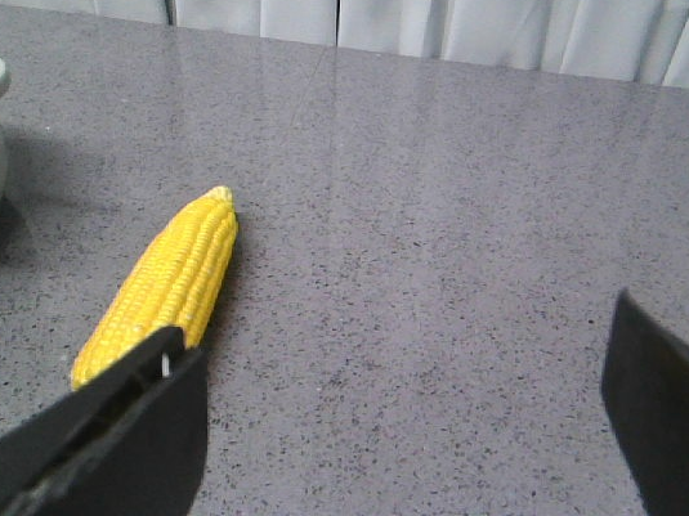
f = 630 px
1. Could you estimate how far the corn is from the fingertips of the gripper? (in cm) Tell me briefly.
About 24.4 centimetres.
